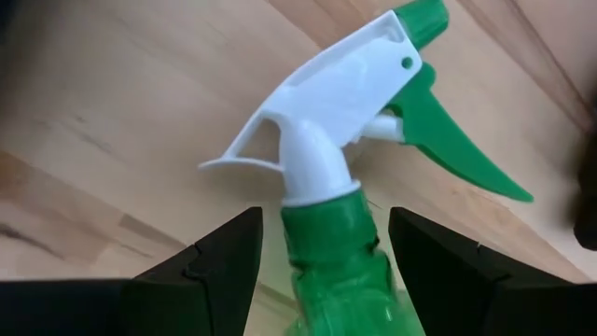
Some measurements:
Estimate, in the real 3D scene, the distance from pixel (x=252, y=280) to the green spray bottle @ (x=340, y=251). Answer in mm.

Around 28 mm

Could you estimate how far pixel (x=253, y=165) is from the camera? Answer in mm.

Around 117 mm

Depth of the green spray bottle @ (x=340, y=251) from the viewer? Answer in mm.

Around 90 mm

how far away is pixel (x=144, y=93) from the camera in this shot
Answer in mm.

Around 102 mm

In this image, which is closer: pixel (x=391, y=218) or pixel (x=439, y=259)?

Pixel (x=439, y=259)

